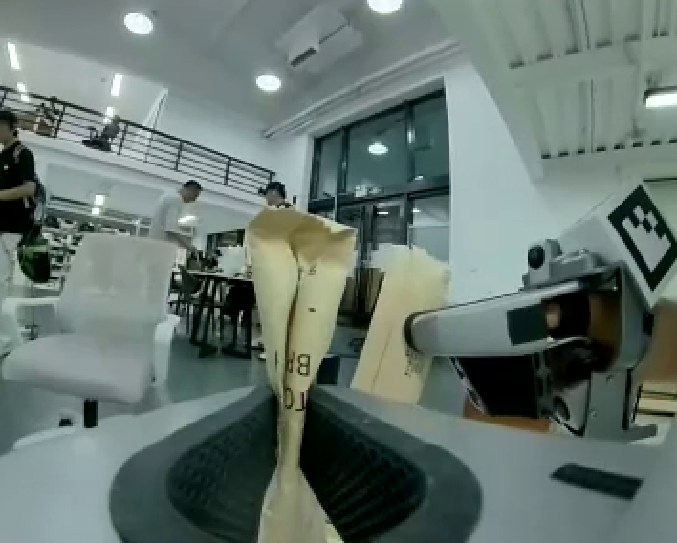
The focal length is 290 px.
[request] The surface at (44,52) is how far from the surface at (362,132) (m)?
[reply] Around 7.23 m
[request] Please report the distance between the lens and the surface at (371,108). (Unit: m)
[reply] Around 5.40 m
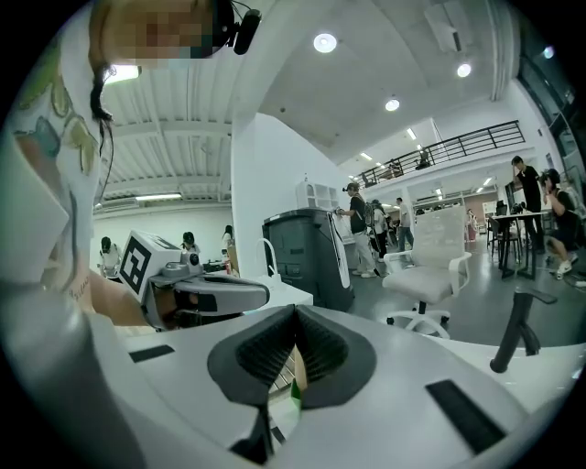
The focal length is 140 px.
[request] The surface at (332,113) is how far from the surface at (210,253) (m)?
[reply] Around 6.53 m
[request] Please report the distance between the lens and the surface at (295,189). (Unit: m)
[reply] Around 2.61 m
